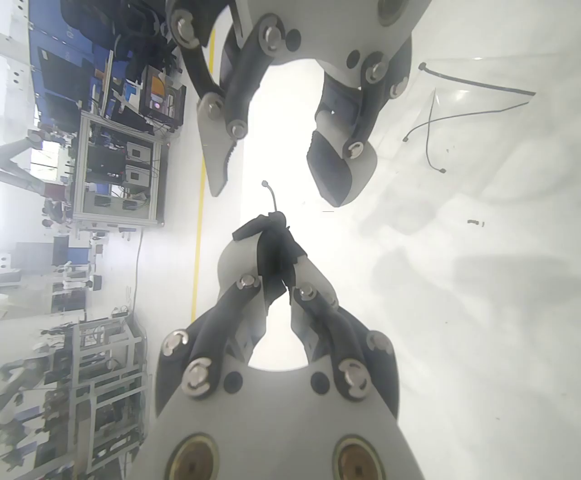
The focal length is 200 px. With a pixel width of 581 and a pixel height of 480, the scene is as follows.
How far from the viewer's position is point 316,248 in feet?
1.03

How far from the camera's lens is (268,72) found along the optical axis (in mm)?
412

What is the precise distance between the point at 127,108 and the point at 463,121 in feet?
11.45

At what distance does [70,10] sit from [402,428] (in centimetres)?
402.9

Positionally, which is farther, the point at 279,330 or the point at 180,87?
the point at 180,87

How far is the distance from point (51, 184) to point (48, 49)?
4.736 feet

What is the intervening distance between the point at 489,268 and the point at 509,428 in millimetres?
132

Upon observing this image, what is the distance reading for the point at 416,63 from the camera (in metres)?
0.23

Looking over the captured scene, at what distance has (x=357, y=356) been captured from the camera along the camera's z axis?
6.7 cm

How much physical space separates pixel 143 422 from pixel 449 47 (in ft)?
14.20

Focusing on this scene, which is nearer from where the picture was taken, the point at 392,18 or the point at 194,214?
the point at 392,18

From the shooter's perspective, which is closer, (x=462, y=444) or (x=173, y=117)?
(x=462, y=444)

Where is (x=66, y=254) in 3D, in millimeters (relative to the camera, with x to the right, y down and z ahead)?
(-3945, 301, 3745)

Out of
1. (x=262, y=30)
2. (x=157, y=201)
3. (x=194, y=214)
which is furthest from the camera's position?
(x=157, y=201)

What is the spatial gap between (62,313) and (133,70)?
4210 millimetres

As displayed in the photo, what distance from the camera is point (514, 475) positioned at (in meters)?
0.17

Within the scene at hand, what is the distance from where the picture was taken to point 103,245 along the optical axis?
13.586 feet

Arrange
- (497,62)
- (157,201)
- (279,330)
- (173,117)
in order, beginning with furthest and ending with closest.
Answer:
(157,201), (173,117), (279,330), (497,62)

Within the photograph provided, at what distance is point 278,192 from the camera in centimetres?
38.0

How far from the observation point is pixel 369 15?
7.0 centimetres

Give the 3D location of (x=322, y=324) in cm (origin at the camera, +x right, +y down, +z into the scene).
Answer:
(1.7, 3.3, 7.9)

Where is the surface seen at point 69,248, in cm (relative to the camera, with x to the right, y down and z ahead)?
(-391.2, 19.3, 377.0)

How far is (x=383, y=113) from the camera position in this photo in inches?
10.07
